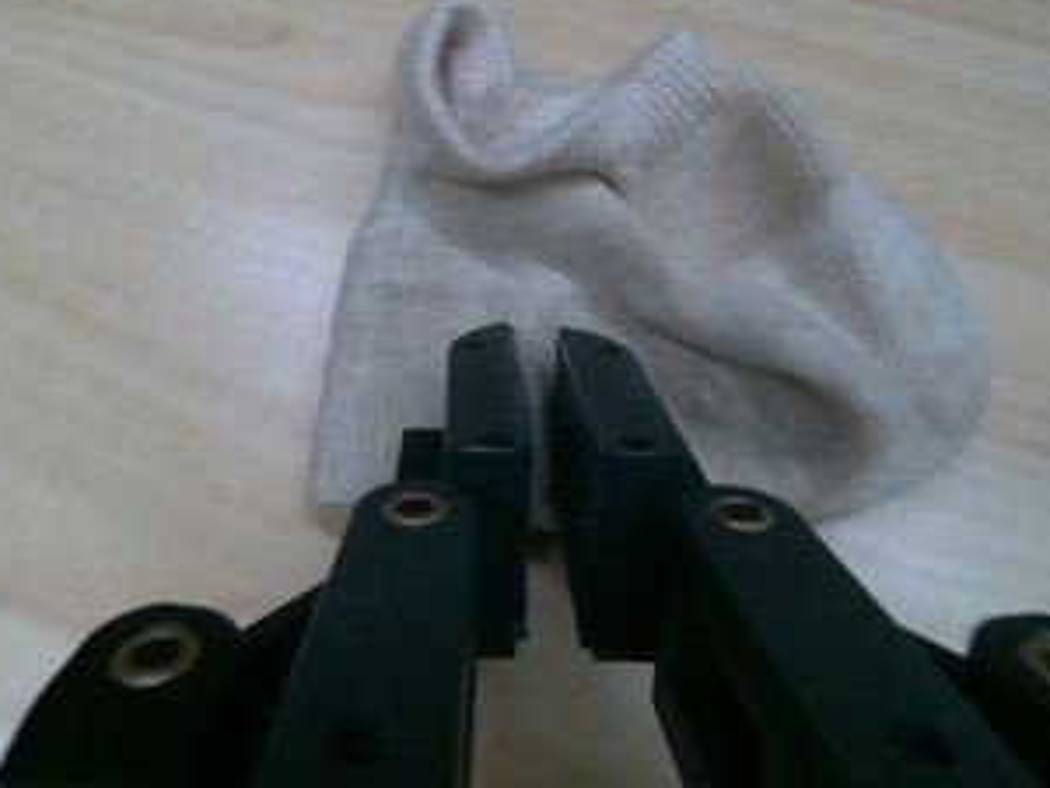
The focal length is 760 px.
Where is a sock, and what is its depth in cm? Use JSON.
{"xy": [638, 204], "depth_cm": 10.9}
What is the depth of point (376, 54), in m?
0.147
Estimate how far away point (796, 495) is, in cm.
9.5
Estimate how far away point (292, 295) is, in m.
0.126
